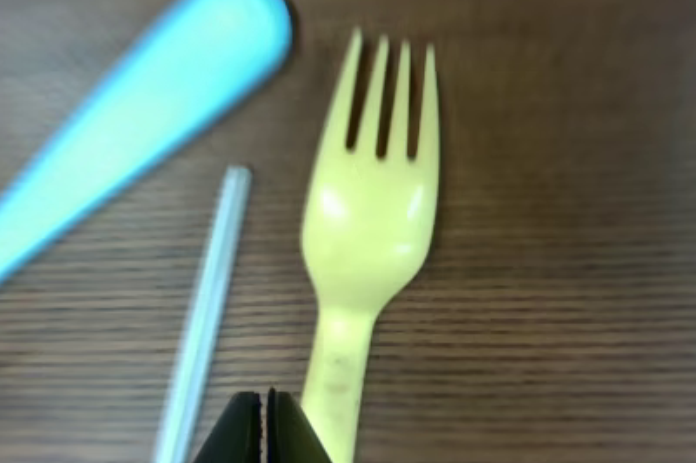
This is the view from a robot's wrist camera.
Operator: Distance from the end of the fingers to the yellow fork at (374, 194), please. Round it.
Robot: Roughly 5 centimeters
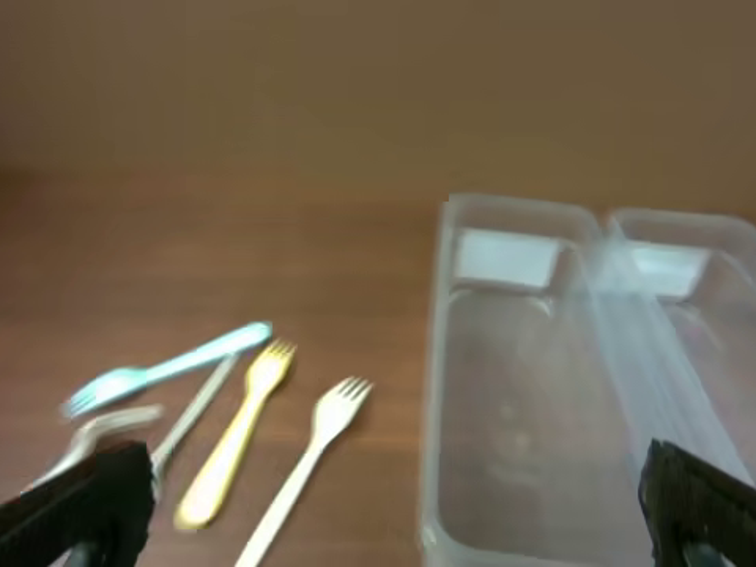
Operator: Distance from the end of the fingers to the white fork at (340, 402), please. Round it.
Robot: Roughly 30 centimeters
